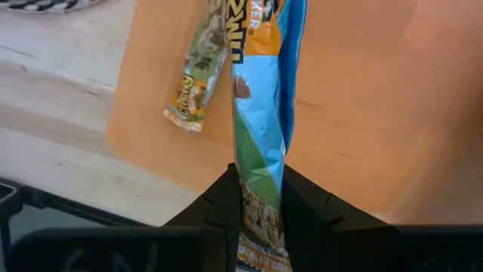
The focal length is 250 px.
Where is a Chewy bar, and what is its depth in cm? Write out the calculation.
Location: (183, 112)
Opposite edges: (186, 58), (219, 69)
Apparent size = sqrt((219 - 186)**2 + (69 - 58)**2) = 35 px
Actual size ~ 2.7 cm
Distance = focal length * actual size / apparent size = 250 * 2.7 / 35 = 19.3 cm
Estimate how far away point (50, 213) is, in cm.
28.7
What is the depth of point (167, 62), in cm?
21.3
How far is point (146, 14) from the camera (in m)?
0.202
